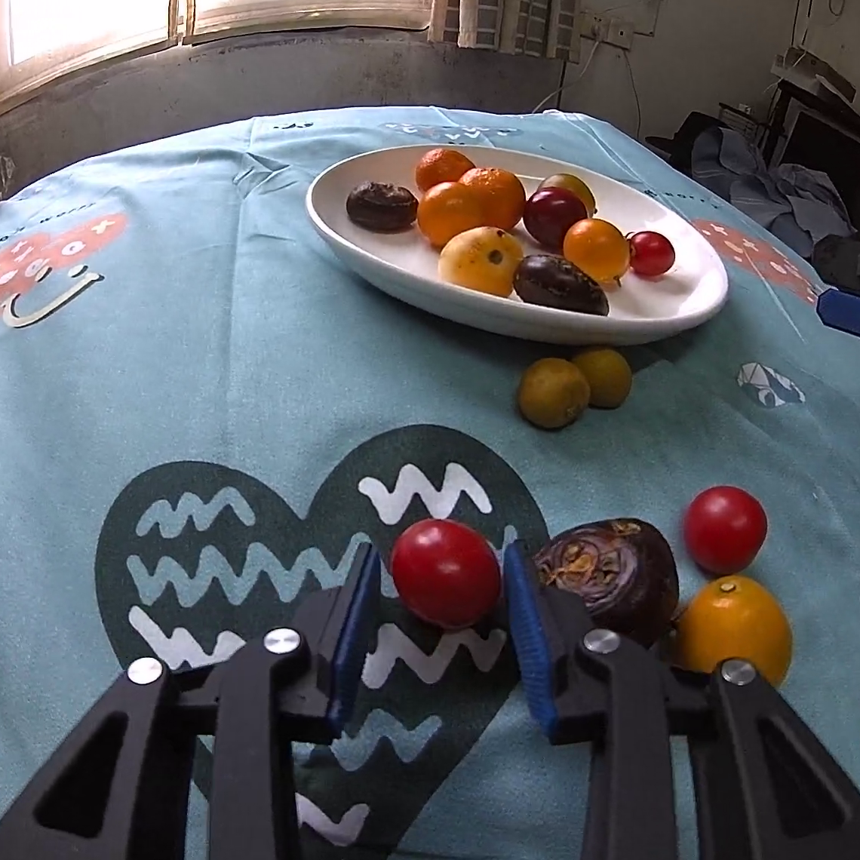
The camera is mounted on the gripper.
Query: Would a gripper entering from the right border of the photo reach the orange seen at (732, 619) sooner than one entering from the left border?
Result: Yes.
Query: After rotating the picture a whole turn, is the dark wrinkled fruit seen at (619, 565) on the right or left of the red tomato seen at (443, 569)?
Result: Right.
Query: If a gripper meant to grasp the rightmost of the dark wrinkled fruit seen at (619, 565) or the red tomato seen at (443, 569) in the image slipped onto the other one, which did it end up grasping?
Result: The red tomato.
